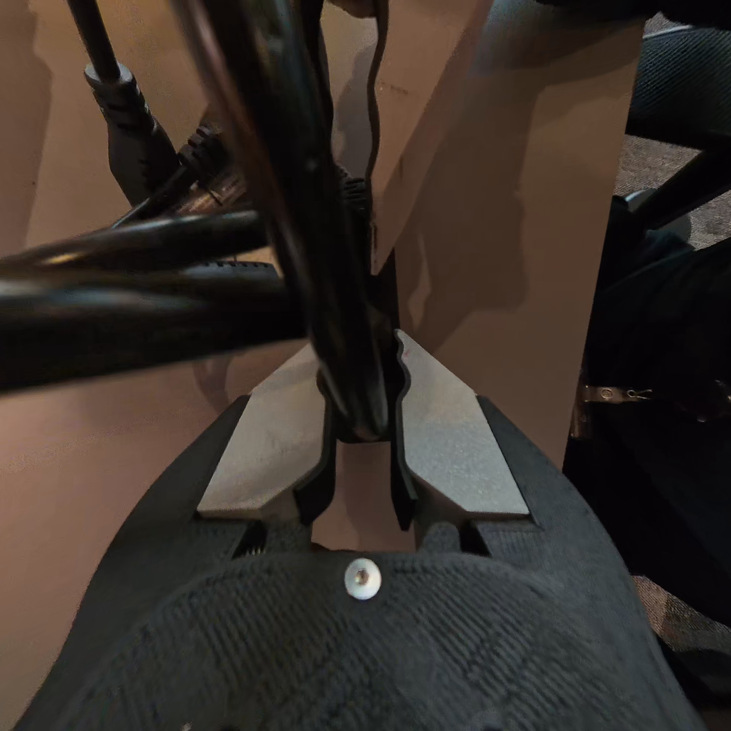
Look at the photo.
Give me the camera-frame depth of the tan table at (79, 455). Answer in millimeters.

about 182 mm

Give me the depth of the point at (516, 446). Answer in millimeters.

about 79 mm

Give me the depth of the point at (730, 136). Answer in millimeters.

about 241 mm

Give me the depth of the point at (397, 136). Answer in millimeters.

about 76 mm

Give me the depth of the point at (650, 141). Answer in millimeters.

about 911 mm

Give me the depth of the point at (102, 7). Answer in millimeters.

about 181 mm

